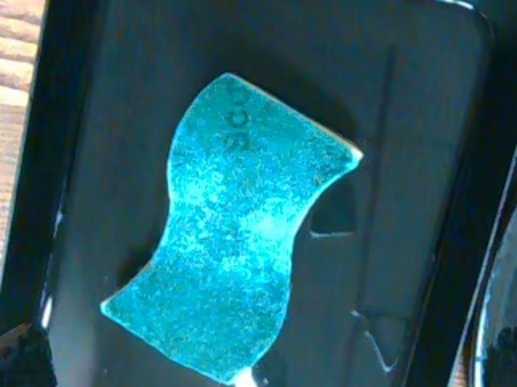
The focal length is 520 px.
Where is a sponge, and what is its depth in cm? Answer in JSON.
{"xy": [236, 226], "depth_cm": 21.2}
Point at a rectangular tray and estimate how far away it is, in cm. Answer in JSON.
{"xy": [76, 122], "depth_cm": 23.3}
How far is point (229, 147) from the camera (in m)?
0.207
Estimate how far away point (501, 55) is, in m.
0.221
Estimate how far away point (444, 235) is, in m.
0.239
